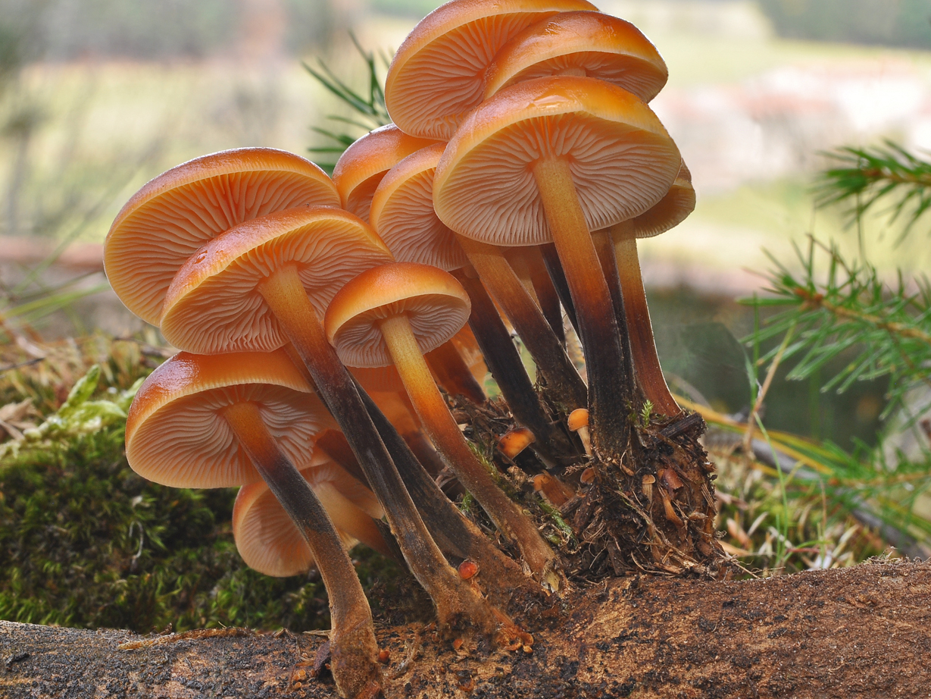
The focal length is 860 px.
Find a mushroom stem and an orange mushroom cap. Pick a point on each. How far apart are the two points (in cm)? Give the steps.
Mushroom stem: pixel (370, 453), depth ≈ 14.3 cm
Orange mushroom cap: pixel (565, 132), depth ≈ 14.3 cm
Offset in the image plane ≈ 6.3 cm
Depth offset = 14.3 − 14.3 = 0.0 cm
Straight-line distance = √(offset in the image plane² + depth offset²) = √(6.3² + 0.0²) = 6.3 cm
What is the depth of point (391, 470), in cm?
14.3
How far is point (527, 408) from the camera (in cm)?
15.6
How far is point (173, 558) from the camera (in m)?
0.188
